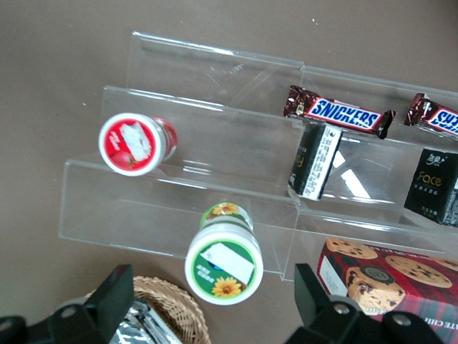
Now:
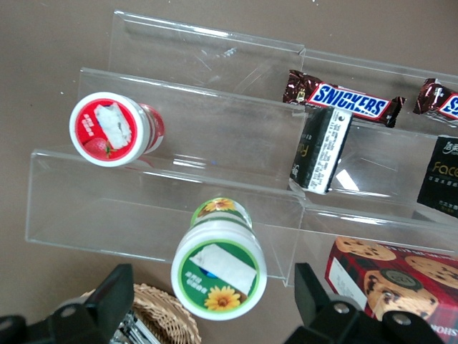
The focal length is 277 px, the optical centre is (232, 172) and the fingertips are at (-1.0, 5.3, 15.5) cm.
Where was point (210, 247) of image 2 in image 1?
[217, 245]
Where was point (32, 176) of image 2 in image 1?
[66, 182]
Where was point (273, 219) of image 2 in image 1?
[272, 221]
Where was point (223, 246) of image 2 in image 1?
[228, 244]
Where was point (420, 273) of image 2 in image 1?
[395, 270]
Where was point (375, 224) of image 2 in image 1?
[363, 227]
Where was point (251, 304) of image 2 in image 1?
[250, 293]
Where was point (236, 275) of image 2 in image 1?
[238, 268]
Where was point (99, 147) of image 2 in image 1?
[124, 159]
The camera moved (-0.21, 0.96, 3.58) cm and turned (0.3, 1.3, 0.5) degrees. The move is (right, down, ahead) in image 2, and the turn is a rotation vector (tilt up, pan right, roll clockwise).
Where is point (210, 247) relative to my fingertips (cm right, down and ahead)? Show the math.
In image 1: (217, 245)
Lens distortion: small
With the camera's turn undone = (217, 245) rotated by (-0.3, -1.3, -0.5) degrees = (211, 247)
Shift in x = 211 - 210 = 1 px, too small to triangulate
Depth by eye ≈ 15.1 cm
Right of the camera = (x - centre x) · depth / focal length = (210 - 232) · 15.1 / 277 = -1.2 cm
Down from the camera = (y - centre y) · depth / focal length = (247 - 172) · 15.1 / 277 = 4.1 cm
Offset = (right, down, depth) - fingertips = (-1.2, 4.1, 15.1) - (-1.0, 5.3, 15.5) = (-0.2, -1.2, -0.4) cm
Between the fingers? maybe
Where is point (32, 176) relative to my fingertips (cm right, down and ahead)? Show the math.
In image 1: (66, 182)
Lens distortion: small
With the camera's turn undone = (66, 182) rotated by (-0.3, -1.3, -0.5) degrees = (57, 185)
Shift in x = 57 - 32 = 25 px
Pixels from centre = 57 - 232 = -175 px
Depth = (focal length · move right - pixels from centre · move ahead) / shift = (277 · (-0.21) - (-175) · 3.58) / 25 = (-58.17 - (-626.5)) / 25 = 568.33 / 25 = 22.7 cm
Right of the camera ≈ -16.6 cm
Down from the camera ≈ 0.3 cm
Offset = (right, down, depth) - fingertips = (-16.6, 0.3, 22.7) - (-1.0, 5.3, 15.5) = (-15.6, -5.0, 7.2) cm
Between the fingers? no
